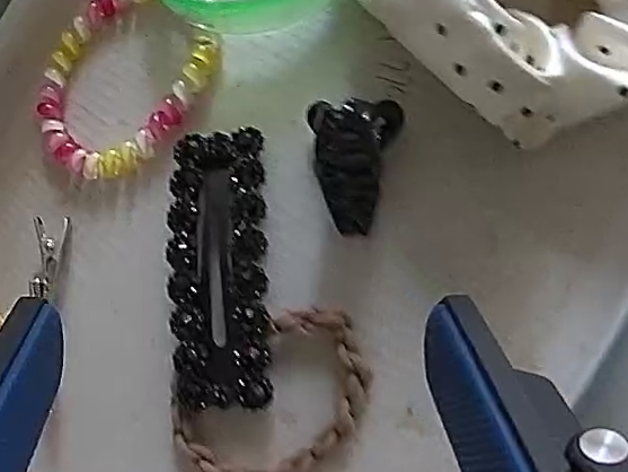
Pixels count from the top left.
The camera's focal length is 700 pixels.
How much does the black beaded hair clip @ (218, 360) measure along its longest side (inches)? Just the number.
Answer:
3.1
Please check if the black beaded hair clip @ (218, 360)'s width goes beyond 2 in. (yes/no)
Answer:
no
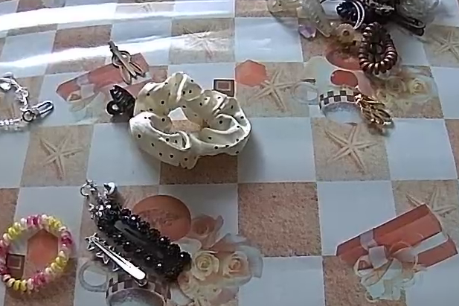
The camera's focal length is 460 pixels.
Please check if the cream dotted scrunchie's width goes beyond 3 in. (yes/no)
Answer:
yes
